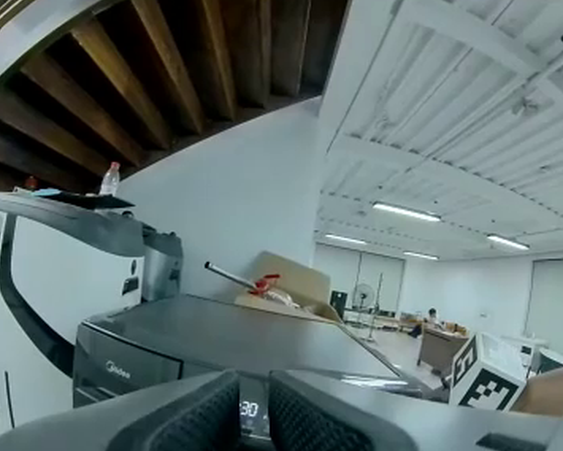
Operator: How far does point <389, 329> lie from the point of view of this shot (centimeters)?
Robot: 526.5 centimetres
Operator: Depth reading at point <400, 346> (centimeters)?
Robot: 467.2 centimetres
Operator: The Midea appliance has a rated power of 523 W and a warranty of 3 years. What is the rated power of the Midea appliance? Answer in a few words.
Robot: 523 W
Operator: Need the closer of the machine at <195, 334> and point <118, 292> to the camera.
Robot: the machine at <195, 334>
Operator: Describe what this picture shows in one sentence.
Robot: A dark gripper is in front of a grey Midea appliance in a large room, with a wooden-slatted structure overhead, an open cardboard box, and a person at a desk in the background.
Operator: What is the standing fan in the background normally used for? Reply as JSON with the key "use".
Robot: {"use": "moving air to cool people or a room"}
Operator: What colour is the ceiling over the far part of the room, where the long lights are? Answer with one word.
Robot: White
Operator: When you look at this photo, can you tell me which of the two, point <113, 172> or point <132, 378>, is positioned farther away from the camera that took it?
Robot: point <113, 172>
